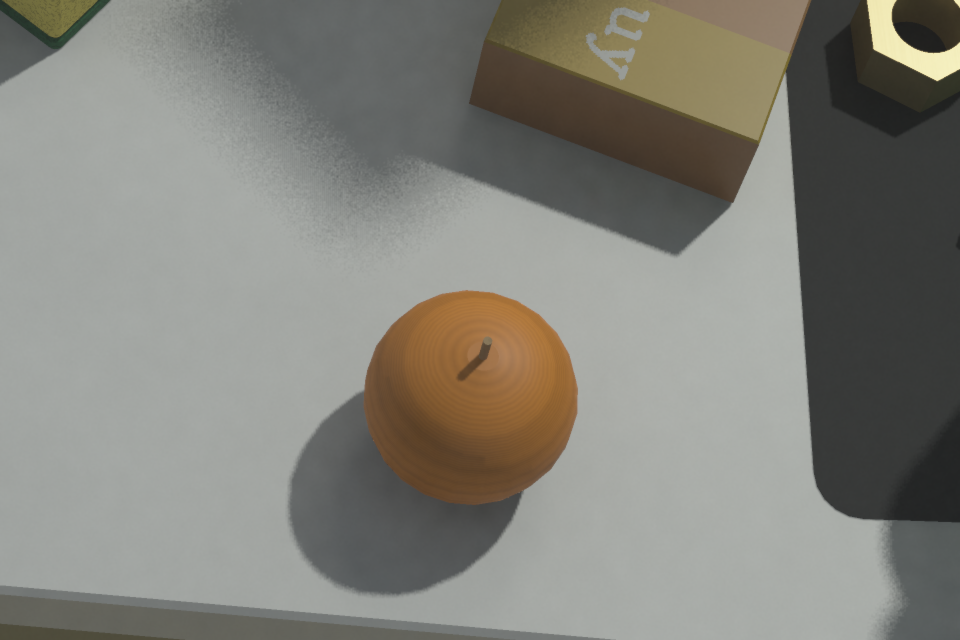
In this picture, how far from the camera is the point at (269, 628)?

Roughly 77.2 cm

What depth would a depth sensor at the camera report for the point at (82, 26)?

Roughly 83.5 cm

From the camera, how far is the point at (105, 335)?

Roughly 79.3 cm

Estimate the real-world distance between the point at (525, 493) and the point at (362, 560).

Roughly 5.3 cm

What distance is there between the point at (269, 628) and the point at (415, 299)?

Roughly 11.0 cm

Give me the range from the camera to the point at (525, 493).

Roughly 78.8 cm

Depth reading at the point at (362, 560)?

Roughly 77.2 cm

